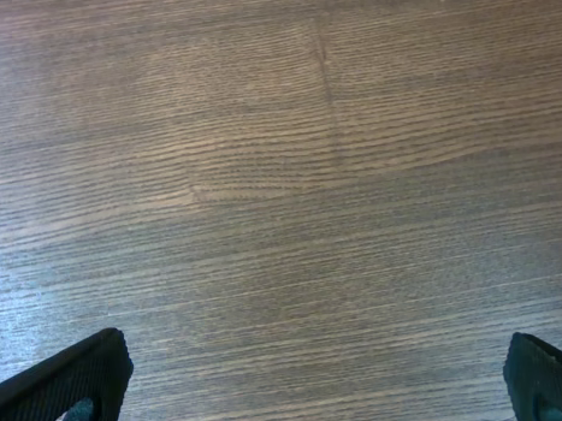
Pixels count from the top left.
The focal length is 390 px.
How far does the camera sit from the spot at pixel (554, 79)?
Around 19.9 cm
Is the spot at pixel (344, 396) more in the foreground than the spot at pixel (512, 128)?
Yes
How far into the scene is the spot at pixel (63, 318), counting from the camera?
Around 18.1 cm
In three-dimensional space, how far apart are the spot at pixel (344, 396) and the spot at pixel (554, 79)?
Around 19.7 cm
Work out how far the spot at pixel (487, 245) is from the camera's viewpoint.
Around 17.6 cm
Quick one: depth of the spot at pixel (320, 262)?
Around 17.9 cm
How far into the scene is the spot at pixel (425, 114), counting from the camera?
Around 19.8 cm
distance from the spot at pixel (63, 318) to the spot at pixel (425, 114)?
Around 19.8 cm
